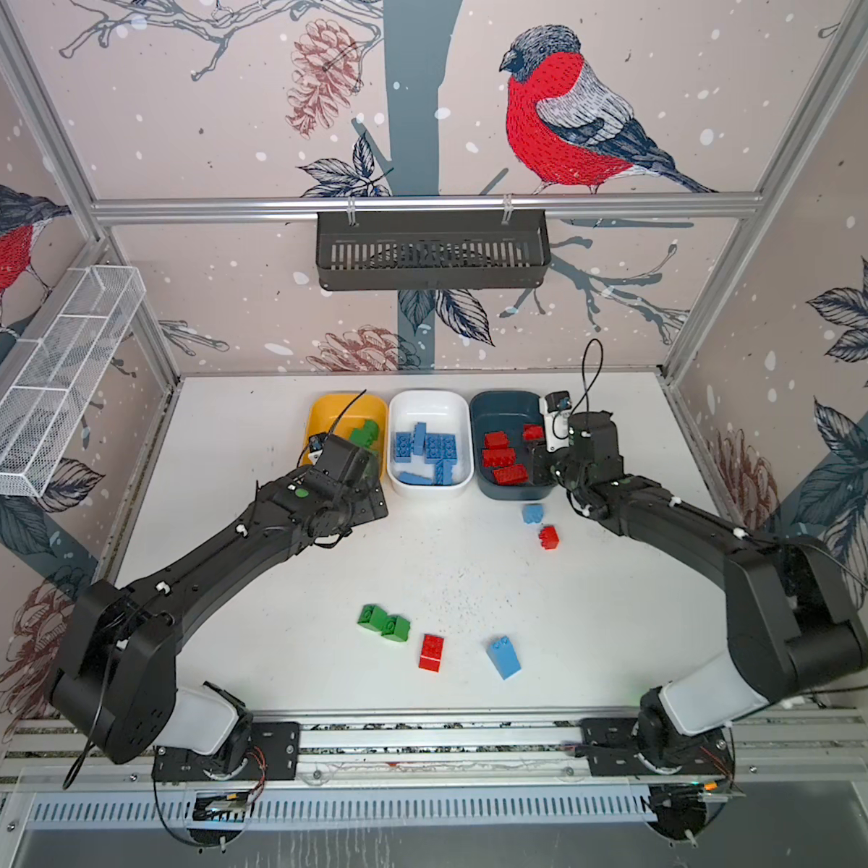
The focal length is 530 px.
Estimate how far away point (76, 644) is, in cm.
43.5
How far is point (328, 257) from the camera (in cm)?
95.5
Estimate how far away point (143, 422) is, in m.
1.183
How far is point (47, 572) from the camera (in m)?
0.855
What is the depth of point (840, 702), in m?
0.811
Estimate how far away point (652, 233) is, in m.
1.008
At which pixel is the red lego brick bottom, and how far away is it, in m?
(430, 657), 0.823 m
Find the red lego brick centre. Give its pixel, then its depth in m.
(511, 475), 1.028 m
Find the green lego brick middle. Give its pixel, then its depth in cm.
(372, 617), 85.0 cm
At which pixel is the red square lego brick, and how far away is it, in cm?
(493, 440), 107.6 cm
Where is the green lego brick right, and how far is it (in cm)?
(396, 627), 83.7 cm
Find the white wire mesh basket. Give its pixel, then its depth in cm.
(10, 455), 70.8 cm
